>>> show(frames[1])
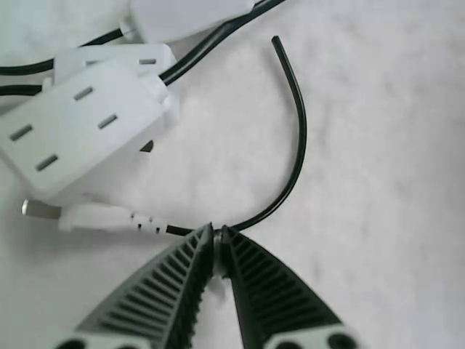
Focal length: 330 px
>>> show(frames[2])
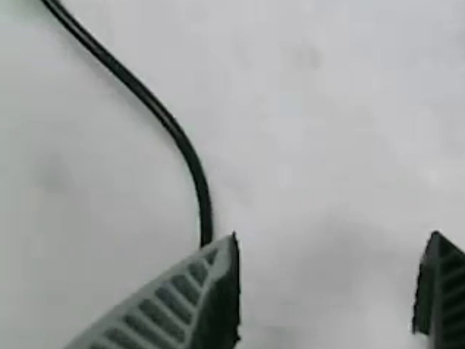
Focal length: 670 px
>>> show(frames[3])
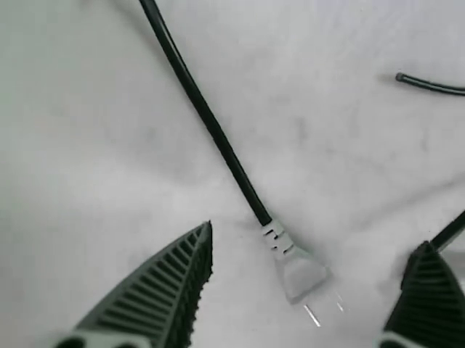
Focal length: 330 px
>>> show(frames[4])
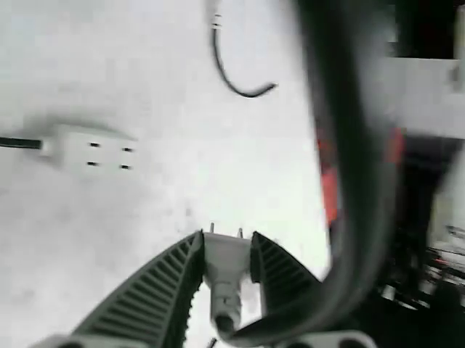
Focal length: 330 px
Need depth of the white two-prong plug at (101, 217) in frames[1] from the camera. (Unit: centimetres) 13.5 centimeters
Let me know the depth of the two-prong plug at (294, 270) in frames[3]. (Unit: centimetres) 14.7 centimeters
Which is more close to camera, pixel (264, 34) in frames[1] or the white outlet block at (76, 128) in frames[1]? the white outlet block at (76, 128) in frames[1]
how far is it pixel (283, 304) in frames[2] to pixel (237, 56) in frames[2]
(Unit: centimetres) 6.3 centimeters
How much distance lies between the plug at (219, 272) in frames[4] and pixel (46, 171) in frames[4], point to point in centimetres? 14.6 centimeters
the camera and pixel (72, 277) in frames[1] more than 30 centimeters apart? no
